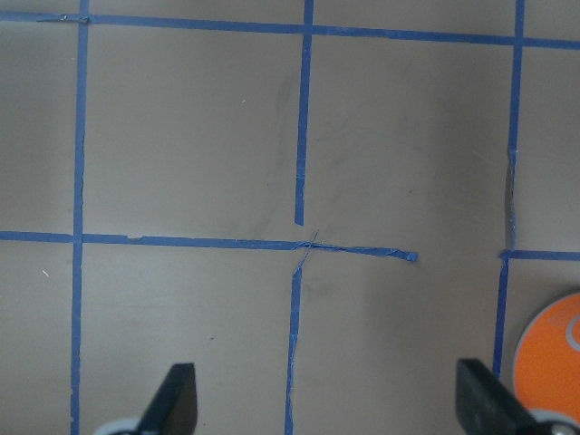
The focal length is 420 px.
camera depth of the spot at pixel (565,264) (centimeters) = 48.1
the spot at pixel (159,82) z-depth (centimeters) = 45.6
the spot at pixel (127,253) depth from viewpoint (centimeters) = 46.7
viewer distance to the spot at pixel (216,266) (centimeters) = 47.1
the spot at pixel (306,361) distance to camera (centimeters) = 48.1
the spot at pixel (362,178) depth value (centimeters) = 46.9
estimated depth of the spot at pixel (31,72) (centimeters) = 45.2
